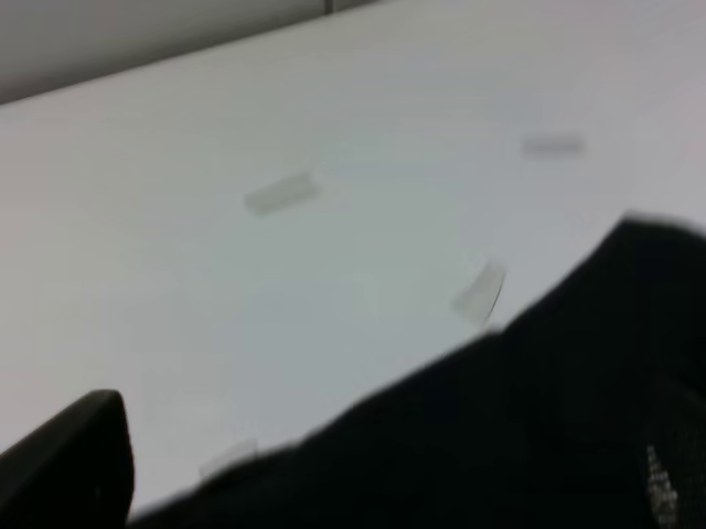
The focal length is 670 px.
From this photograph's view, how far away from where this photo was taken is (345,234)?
0.26 m

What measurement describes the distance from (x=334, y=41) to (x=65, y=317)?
235 mm

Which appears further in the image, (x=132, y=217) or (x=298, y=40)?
(x=298, y=40)

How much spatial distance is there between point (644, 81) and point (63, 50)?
0.31 m

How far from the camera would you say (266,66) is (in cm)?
35.8

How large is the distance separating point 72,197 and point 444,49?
0.23 meters

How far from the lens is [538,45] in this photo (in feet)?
1.31

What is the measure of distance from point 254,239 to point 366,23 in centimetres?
20.8

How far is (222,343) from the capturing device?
21.6cm

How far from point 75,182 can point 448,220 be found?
0.15 metres

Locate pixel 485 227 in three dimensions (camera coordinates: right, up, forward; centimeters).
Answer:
(5.4, 1.4, 27.1)

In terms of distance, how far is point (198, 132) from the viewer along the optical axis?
0.31 metres

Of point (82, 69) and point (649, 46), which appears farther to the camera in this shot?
point (649, 46)

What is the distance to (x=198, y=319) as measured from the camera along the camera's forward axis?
0.732ft

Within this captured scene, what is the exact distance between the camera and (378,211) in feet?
0.90

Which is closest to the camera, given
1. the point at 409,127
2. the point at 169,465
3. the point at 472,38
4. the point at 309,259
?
the point at 169,465

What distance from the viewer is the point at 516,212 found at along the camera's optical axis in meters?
0.28

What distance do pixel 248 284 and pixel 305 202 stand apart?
5.3 cm

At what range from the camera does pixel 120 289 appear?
23.1 cm

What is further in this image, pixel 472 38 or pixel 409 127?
pixel 472 38

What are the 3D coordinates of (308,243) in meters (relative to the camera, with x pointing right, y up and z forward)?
(-0.017, 0.007, 0.255)

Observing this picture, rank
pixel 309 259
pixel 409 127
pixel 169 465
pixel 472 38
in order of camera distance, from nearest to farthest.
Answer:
1. pixel 169 465
2. pixel 309 259
3. pixel 409 127
4. pixel 472 38

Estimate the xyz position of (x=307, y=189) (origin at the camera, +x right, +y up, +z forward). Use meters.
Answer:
(-0.019, 0.030, 0.282)
